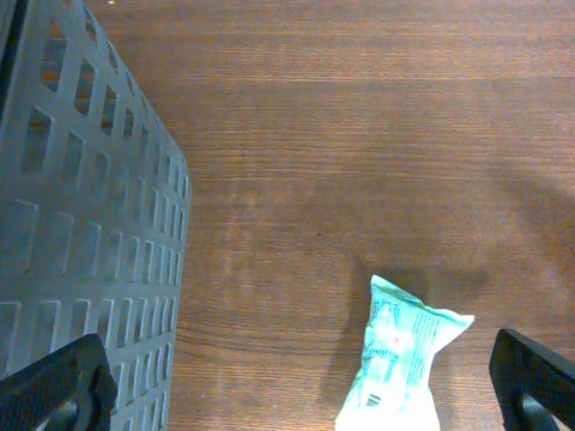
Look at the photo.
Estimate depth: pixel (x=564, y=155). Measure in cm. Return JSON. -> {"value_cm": 35.5}
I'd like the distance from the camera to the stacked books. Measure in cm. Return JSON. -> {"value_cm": null}
